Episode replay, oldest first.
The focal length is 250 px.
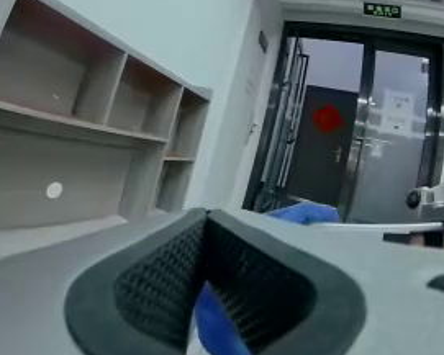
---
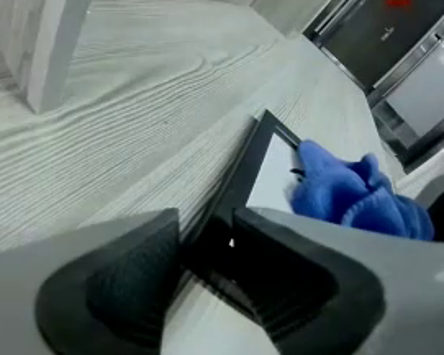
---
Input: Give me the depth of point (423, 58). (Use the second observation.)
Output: 6.2 feet
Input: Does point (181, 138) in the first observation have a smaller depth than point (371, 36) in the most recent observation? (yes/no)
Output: yes
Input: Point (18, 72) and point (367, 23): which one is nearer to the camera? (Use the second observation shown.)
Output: point (18, 72)
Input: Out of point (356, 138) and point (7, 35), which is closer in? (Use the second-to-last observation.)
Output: point (7, 35)
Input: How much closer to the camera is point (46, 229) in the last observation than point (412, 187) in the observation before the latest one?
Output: 7.4 feet
